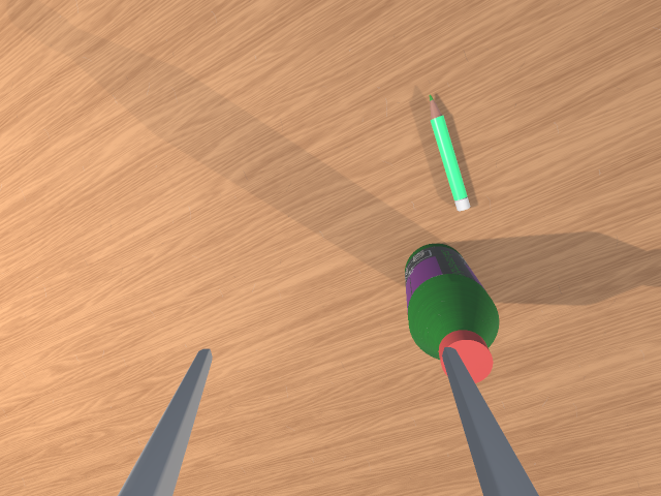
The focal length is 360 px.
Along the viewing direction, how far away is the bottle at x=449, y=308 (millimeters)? About 249 millimeters from the camera.
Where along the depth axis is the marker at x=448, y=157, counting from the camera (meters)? Its depth is about 0.355 meters.
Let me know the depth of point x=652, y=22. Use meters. Close to 0.313 meters.
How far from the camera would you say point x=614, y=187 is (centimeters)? 34.7 centimeters.
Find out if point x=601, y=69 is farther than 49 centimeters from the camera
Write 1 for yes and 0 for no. 0
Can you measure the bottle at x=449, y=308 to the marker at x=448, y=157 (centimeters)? Somewhere around 17.1 centimeters.
